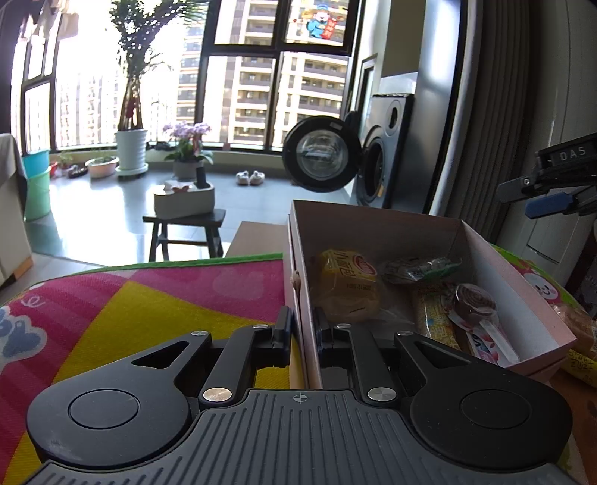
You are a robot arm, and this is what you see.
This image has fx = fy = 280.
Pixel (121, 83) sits 78.9in from the camera.
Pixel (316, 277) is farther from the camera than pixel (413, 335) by 4.9in.
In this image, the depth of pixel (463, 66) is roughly 24.8in.
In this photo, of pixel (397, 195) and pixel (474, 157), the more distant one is pixel (397, 195).
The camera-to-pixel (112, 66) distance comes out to 75.0in.
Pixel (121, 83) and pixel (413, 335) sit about 122.1in from each other.
